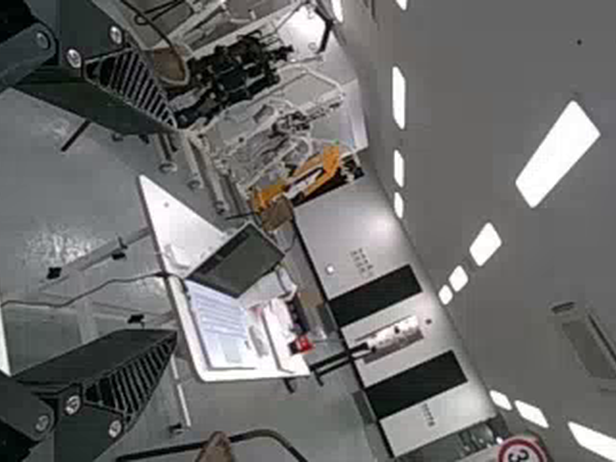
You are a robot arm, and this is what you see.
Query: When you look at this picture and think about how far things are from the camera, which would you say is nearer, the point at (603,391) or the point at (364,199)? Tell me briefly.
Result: The point at (603,391), by the look of it.
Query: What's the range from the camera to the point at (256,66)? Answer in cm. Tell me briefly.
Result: Maybe 313 centimetres.
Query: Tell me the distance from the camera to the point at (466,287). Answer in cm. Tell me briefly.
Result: 671 centimetres, roughly.
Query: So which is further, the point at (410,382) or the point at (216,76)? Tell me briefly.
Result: The point at (410,382), I'd say.
